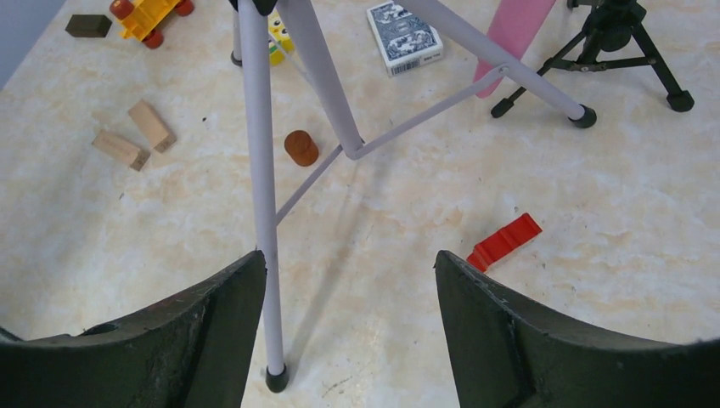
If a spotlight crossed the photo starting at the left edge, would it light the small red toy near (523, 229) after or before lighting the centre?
After.
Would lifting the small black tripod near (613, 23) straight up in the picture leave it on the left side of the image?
No.
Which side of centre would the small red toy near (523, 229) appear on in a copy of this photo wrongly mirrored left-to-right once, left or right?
Left.
